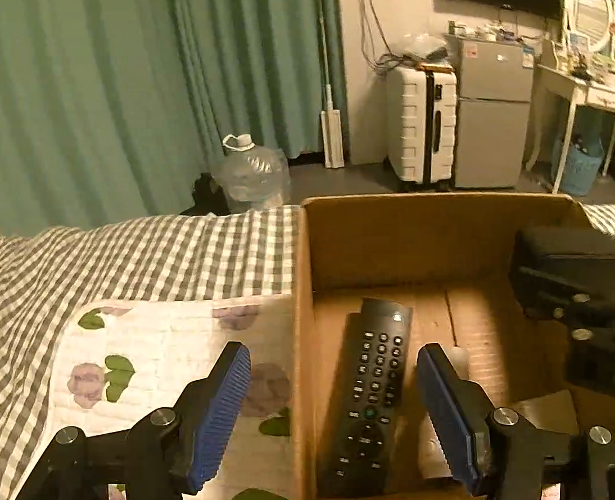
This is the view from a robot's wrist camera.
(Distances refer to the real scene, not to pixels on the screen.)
What is the Euclidean distance between point (150, 62) and point (512, 485)?
Answer:
1.842 m
how far point (612, 409) from point (218, 426)
Answer:
0.249 m
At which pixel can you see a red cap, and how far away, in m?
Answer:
I can't see the red cap here.
Along the viewing direction, how far away is the dressing table at (598, 102)?
Answer:
1.145 m
Locate the black remote control and estimate the distance from the camera (m).
Answer:
(367, 397), 0.225 m
Compute the depth of the small fridge at (494, 113) in camera coordinates.
Answer:
1.394 m
